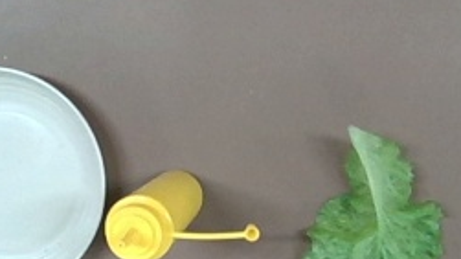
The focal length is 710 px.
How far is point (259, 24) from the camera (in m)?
0.60
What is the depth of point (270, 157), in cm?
61.4
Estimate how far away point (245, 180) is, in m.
0.62
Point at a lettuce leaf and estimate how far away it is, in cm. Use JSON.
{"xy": [375, 250], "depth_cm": 59.4}
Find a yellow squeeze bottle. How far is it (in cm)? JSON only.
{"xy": [142, 226], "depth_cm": 47.4}
